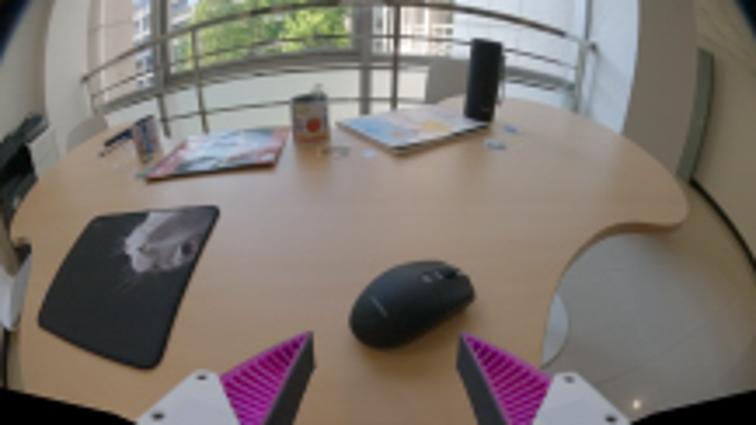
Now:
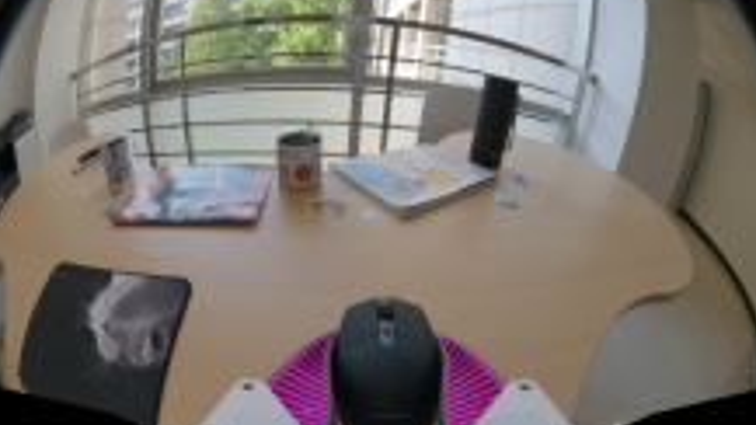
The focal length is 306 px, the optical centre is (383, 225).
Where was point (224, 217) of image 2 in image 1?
[247, 163]
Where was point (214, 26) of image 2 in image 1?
[219, 19]
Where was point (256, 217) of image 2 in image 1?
[274, 161]
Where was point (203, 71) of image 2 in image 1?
[214, 62]
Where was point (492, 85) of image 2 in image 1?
[478, 46]
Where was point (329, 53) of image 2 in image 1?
[336, 37]
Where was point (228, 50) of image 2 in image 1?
[235, 42]
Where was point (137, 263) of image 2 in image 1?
[170, 204]
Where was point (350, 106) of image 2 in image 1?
[359, 83]
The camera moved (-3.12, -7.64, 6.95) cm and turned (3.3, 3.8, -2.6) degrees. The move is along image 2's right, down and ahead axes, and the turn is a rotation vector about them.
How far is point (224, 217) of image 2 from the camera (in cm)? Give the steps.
Match in image 1: (247, 163)
Lens distortion: too large to triangulate
Depth by eye ≈ 38.5 cm
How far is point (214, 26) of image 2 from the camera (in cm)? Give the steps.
Match in image 1: (219, 19)
Lens distortion: too large to triangulate
Depth by eye ≈ 128.8 cm
